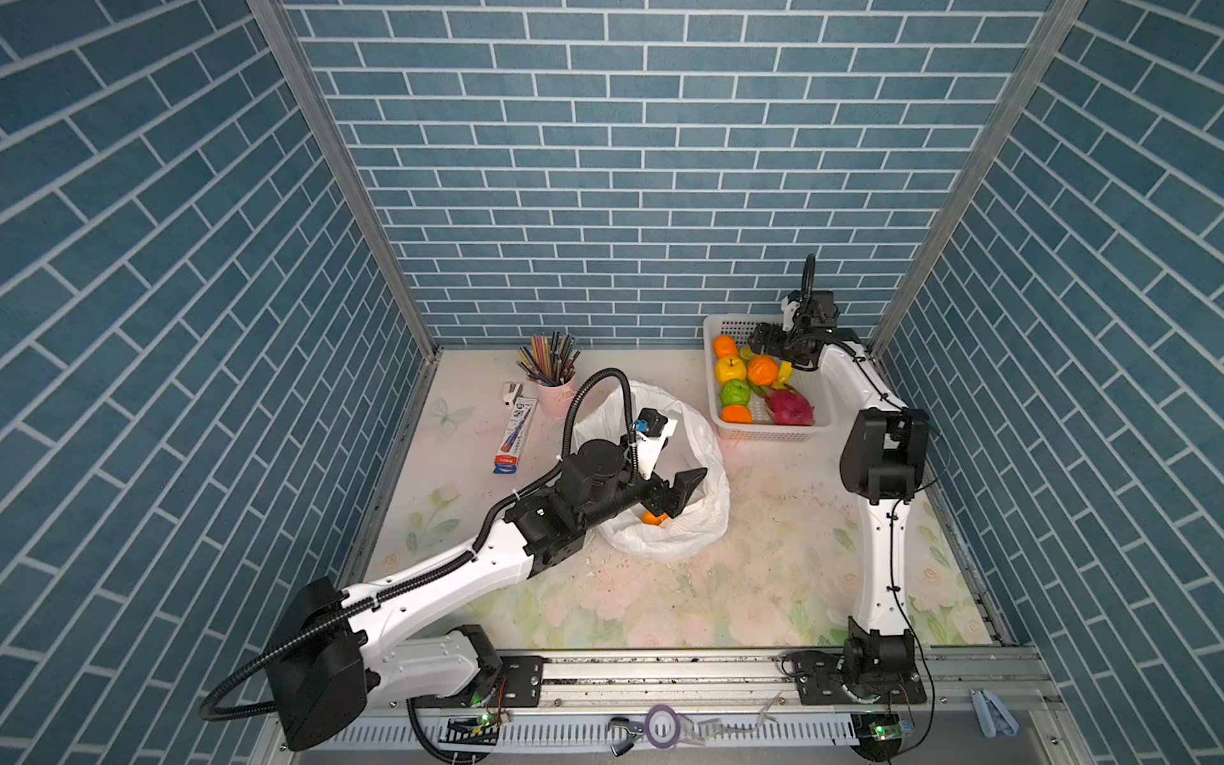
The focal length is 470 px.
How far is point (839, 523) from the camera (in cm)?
93.2
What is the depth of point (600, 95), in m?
0.81
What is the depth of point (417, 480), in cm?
99.5
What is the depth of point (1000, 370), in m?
0.86
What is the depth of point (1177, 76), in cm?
57.8
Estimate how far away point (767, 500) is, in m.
0.97
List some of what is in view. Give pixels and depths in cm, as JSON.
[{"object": "yellow fruit", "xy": [731, 368], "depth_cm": 110.3}, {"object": "pink dragon fruit", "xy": [786, 407], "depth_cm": 102.2}, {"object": "green fruit", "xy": [735, 391], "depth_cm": 106.1}, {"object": "coloured pencils bundle", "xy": [541, 357], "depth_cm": 103.0}]
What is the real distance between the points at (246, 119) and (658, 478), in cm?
78.2
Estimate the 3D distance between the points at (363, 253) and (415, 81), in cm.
36.7
